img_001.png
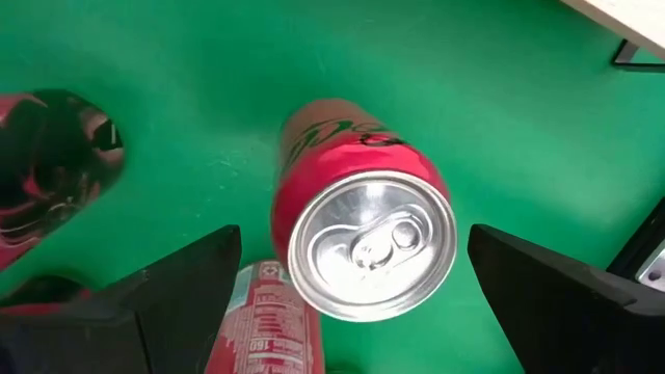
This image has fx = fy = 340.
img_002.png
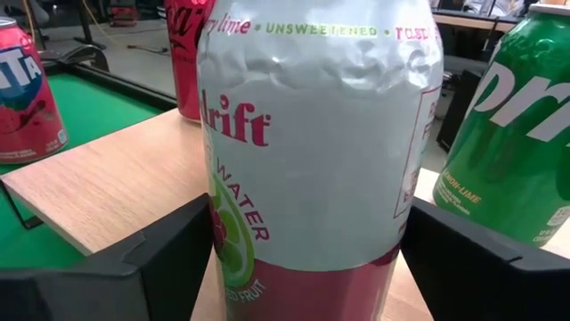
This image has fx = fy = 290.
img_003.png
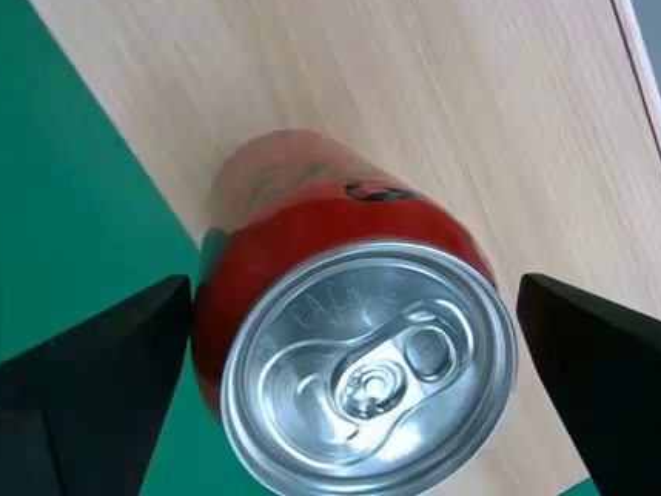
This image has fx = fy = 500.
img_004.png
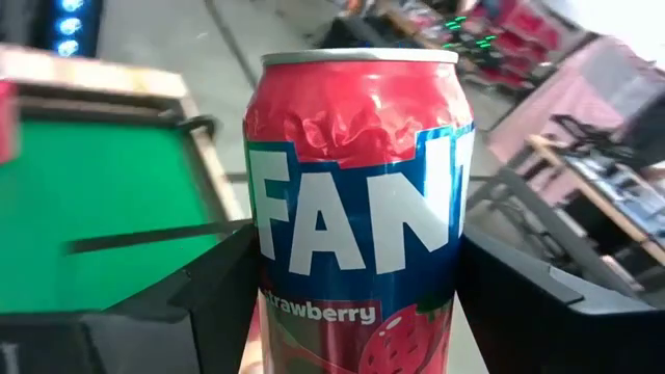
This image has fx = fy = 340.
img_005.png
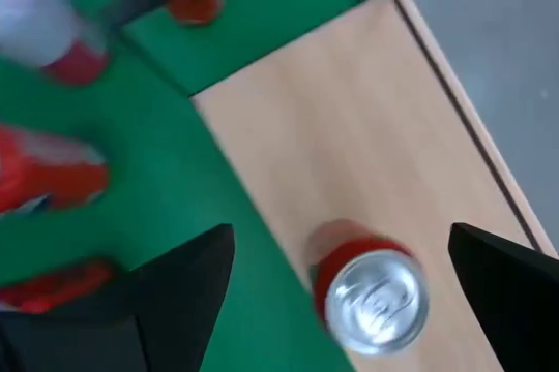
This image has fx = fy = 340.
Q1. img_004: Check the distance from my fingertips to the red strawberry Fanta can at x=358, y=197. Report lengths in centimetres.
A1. 3.6 cm

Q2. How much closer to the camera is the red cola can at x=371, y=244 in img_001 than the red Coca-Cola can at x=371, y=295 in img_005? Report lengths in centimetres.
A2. 6.6 cm

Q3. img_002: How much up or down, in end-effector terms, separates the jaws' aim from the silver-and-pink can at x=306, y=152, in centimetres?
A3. Up by 3.6 cm

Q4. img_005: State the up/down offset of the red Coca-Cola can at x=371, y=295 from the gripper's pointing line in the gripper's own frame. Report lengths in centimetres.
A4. Down by 5.7 cm

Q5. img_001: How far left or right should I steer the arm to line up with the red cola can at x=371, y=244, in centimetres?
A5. Right by 0.2 cm

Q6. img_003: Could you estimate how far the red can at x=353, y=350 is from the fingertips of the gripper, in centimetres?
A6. 2.0 cm

